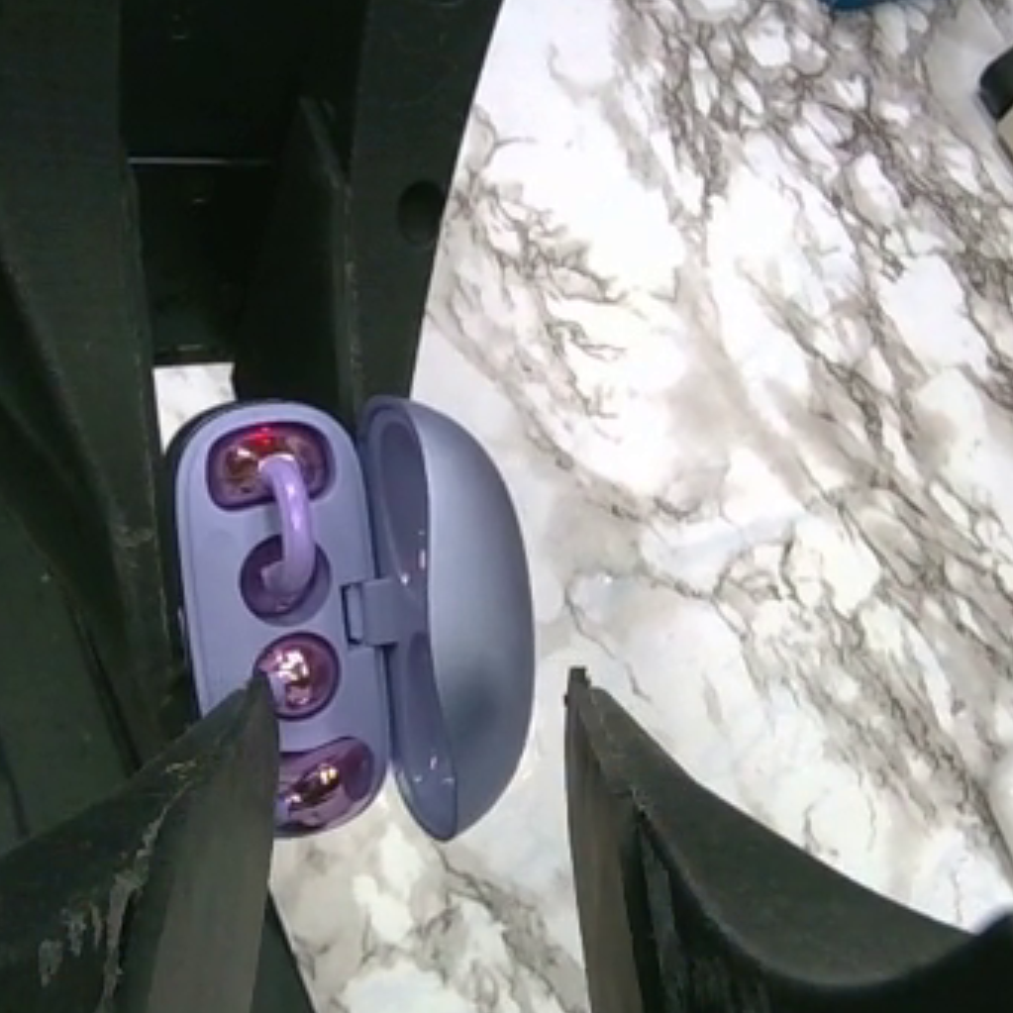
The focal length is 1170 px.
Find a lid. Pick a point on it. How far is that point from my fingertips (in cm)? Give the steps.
Where the fingertips would meet: pixel (417, 713), depth ≈ 14.9 cm
Lid: pixel (447, 604), depth ≈ 15.3 cm
Ahead = object depth - fingertip depth = 15.3 - 14.9 = 0.4 cm
Right of the fingertips ≈ 0.4 cm
Down from the fingertips ≈ -1.4 cm
Distance = √(ahead² + right² + down²) = √(0.4² + 0.4² + (-1.4)²) = 1.5 cm
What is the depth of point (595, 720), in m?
0.127
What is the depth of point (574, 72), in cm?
55.4
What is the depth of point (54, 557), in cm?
18.9
